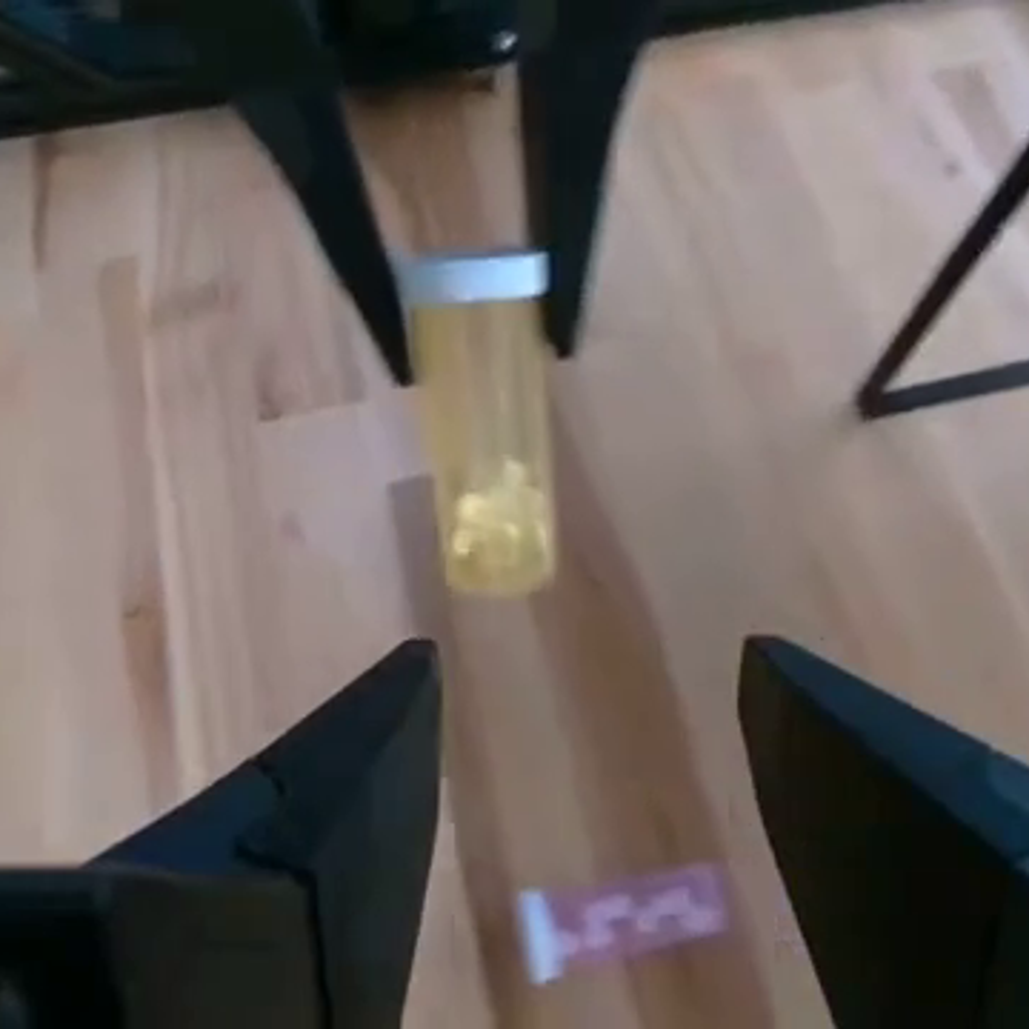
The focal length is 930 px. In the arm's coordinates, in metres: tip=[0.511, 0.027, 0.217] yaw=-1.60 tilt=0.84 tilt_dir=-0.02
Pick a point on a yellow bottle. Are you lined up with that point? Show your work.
Yellow bottle: pixel (473, 290)
Spot straight below the gripper: (556, 877)
Error right in the picture ≈ -0.018 m
Error up in the picture ≈ 0.072 m
Picture right, in the arm's axes = (cos(yaw), sin(yaw)) = (cos(-1.60), sin(-1.60)) = (-0.029, -1.000)
Picture up, in the arm's axes = (-sin(yaw), cos(yaw)) = (1.000, -0.029)
Move = error right × picture right + error up × picture up = -0.018 × (-0.029, -1.000) + 0.072 × (1.000, -0.029) = (0.073, 0.016) m
New position = tip + move = (0.511, 0.027) + (0.073, 0.016) = (0.584, 0.043) m
Distance to move = √(0.073² + 0.016²) = 0.075 m
Lined up (within 0.02 m)? 0.075 ≥ 0.02, so no
